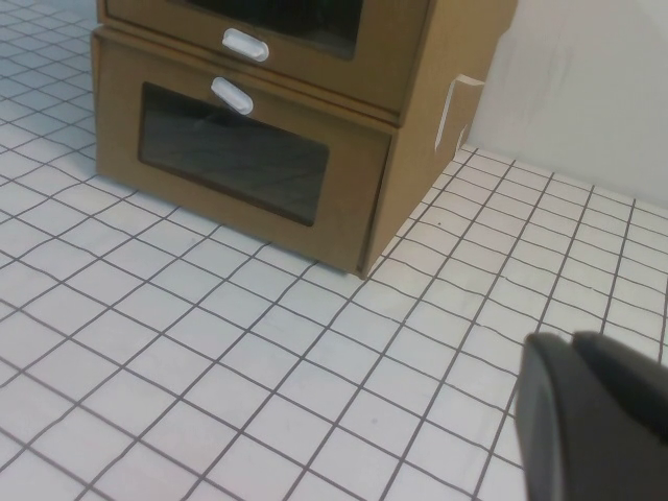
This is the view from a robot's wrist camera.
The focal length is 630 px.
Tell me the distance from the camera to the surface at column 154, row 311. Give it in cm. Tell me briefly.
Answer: Its depth is about 47.3 cm.
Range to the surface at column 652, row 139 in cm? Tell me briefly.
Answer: Estimated at 70.5 cm.
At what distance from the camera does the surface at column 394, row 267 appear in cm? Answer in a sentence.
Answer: The camera is 56.1 cm from the surface at column 394, row 267.
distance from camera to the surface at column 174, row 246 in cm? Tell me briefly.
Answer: It's about 54.0 cm away.
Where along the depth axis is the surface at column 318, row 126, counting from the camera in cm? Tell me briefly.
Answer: Maybe 48.4 cm.
